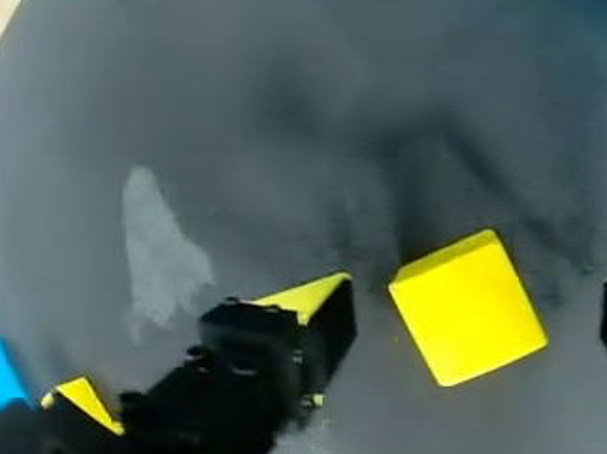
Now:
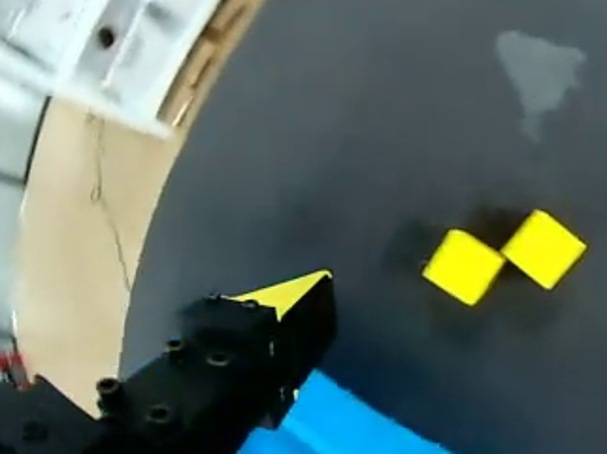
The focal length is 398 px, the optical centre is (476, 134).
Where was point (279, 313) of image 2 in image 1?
on the gripper
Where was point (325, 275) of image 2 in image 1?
on the gripper
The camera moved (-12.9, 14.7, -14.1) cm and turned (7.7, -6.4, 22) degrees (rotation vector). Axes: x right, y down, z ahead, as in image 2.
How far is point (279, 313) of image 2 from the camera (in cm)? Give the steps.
Match in image 1: it moves with the camera, so can't triangulate
Estimated depth ≈ 7.7 cm
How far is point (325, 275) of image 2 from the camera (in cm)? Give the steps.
Match in image 1: it moves with the camera, so can't triangulate
Estimated depth ≈ 10.5 cm
